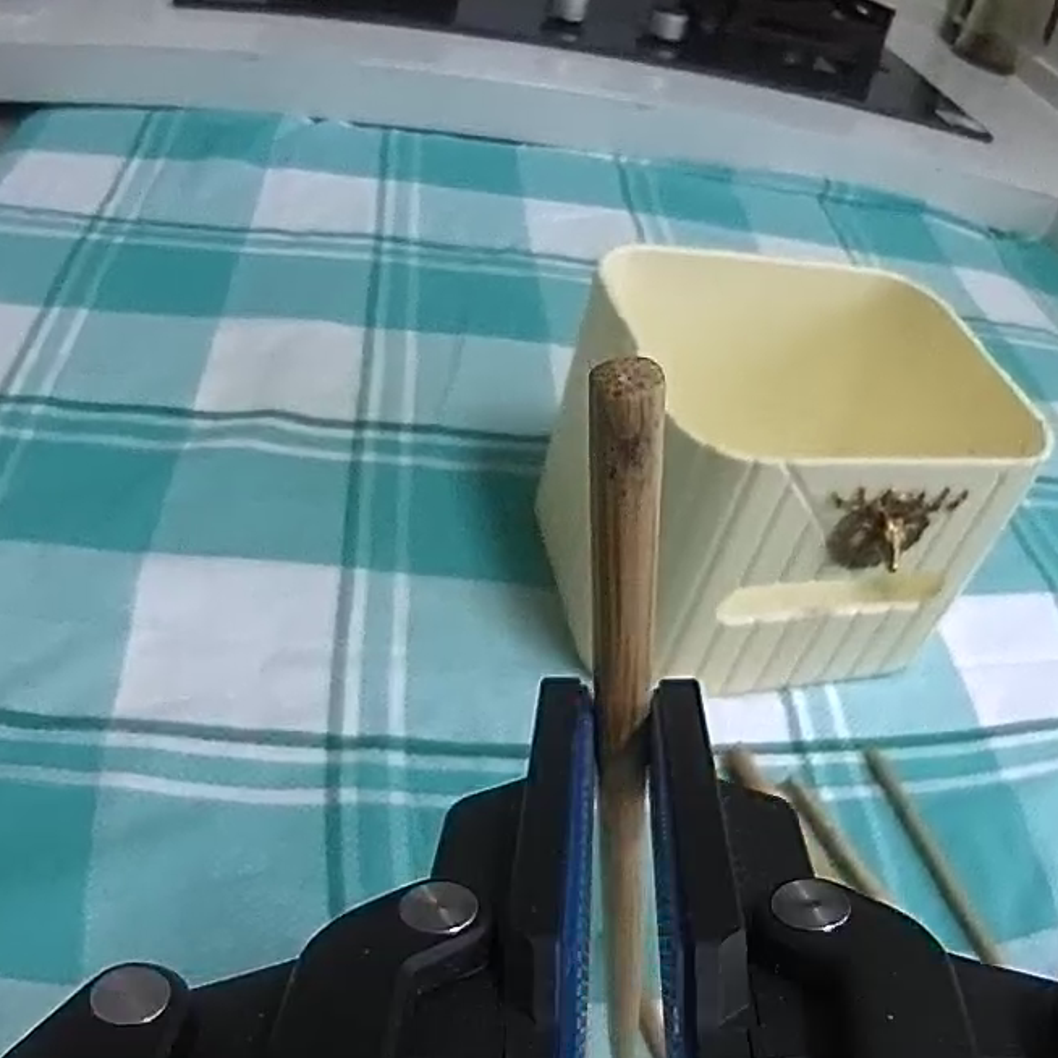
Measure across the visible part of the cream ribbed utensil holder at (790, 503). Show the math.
Physical size: about 18.2 cm
Opposite edges: (749, 694), (837, 262)
Size in the image = sqrt((837 - 749)^2 + (694 - 262)^2) = 441 px
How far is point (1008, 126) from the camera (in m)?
0.96
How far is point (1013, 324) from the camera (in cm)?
70.2
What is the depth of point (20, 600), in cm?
32.2
